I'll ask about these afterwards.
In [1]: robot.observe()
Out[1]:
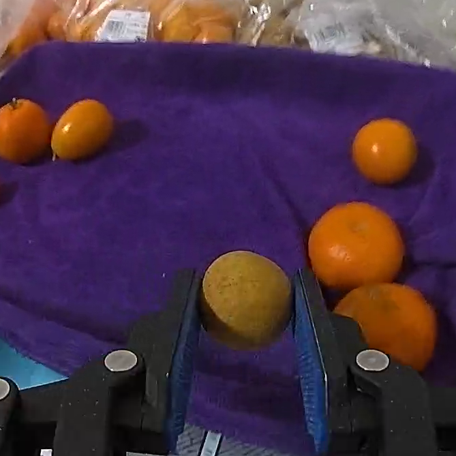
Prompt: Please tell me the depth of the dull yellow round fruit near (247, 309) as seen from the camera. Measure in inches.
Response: 4.1 in

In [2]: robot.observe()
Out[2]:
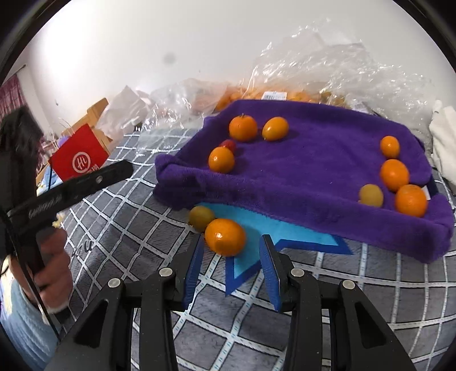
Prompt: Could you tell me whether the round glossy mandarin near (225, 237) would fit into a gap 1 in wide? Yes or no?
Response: no

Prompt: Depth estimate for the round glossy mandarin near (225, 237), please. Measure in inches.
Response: 5.3 in

